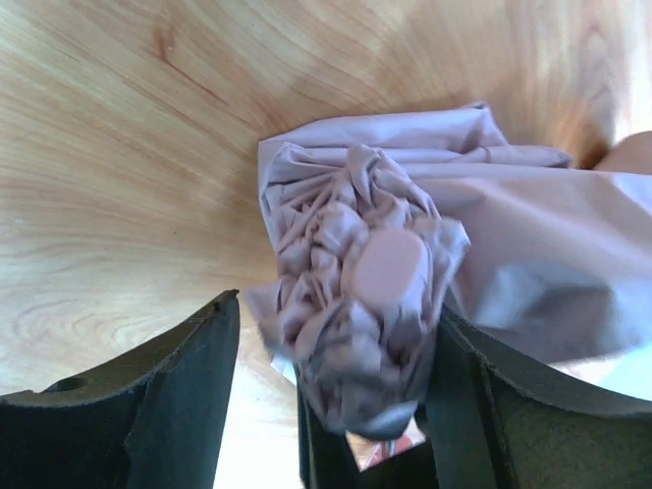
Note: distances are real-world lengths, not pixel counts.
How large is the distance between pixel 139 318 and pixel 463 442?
117mm

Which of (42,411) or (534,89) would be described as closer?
(42,411)

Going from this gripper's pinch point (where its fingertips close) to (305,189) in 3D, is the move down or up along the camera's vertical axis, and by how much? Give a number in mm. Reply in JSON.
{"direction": "up", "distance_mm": 37}

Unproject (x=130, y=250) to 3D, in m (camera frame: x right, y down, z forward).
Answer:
(-0.062, 0.002, 0.140)

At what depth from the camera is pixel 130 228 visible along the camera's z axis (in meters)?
0.136

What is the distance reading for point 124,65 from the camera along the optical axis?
109mm

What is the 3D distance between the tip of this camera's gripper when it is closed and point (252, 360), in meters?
0.074

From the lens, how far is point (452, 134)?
168 millimetres

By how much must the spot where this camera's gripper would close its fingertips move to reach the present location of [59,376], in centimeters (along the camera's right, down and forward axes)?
(-9.5, 2.8, 0.7)

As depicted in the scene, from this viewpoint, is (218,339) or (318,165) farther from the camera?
(318,165)

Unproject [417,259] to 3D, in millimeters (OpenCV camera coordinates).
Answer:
(24, 4, 116)

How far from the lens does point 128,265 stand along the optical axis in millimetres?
143

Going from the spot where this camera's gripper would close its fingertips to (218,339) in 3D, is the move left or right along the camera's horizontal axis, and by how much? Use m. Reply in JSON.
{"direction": "left", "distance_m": 0.029}

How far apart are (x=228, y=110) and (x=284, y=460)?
24.0 centimetres

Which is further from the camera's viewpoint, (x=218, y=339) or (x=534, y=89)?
(x=534, y=89)

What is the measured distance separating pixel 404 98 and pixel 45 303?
137mm

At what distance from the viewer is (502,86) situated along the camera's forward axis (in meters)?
0.177

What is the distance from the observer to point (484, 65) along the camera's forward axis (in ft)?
0.544

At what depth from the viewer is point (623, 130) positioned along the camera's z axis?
24.6 centimetres

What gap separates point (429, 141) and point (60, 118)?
11.9 centimetres

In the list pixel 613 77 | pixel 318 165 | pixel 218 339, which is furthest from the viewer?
pixel 613 77

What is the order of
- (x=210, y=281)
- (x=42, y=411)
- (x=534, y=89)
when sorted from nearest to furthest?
(x=42, y=411) < (x=210, y=281) < (x=534, y=89)

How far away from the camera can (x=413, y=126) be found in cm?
15.9

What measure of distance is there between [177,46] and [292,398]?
0.623ft

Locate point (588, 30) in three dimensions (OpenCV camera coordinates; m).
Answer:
(0.110, -0.090, 0.182)

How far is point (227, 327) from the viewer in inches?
5.01

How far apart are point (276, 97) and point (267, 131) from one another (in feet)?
0.037
